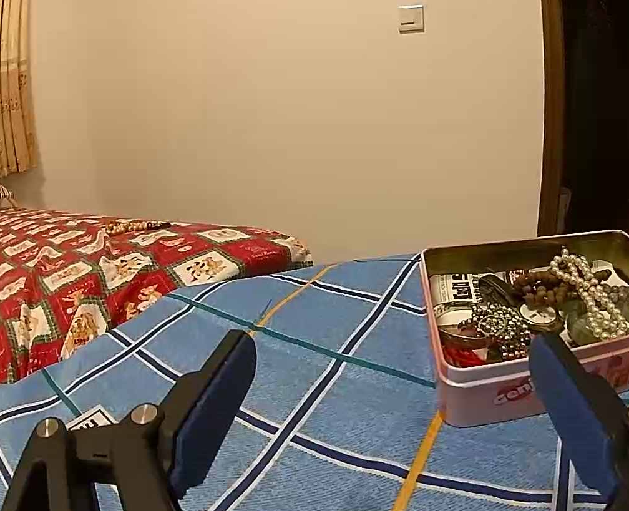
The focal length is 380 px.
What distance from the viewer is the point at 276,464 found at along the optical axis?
194mm

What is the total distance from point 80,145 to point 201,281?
2119mm

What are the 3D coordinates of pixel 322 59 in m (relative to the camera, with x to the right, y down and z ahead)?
(0.004, -0.701, 1.263)

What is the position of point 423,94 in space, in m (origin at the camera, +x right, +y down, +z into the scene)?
(0.349, -0.538, 1.165)

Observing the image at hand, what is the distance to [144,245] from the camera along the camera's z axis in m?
0.550

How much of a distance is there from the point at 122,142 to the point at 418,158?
5.200 ft

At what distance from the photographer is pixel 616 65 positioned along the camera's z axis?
1.846 m

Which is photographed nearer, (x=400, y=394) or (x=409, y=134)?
(x=400, y=394)

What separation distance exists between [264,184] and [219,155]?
258 mm

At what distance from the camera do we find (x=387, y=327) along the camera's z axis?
298 millimetres

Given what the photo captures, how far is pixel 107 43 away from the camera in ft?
5.537

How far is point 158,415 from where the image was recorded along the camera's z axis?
77 mm

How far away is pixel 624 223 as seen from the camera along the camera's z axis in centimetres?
197.6

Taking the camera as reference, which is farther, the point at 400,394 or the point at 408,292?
the point at 408,292

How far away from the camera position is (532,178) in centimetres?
111.3

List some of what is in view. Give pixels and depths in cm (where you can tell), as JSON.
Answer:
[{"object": "jewelry tin", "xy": [491, 399], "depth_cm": 18.5}, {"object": "pearl strand", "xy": [584, 293]}, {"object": "coarse woven blue checked cloth", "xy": [325, 424], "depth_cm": 21.9}, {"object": "brown beads", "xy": [537, 287], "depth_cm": 26.0}]

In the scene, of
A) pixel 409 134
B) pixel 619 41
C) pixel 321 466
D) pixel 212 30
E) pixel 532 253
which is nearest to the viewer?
pixel 321 466

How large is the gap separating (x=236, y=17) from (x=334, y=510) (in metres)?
1.629
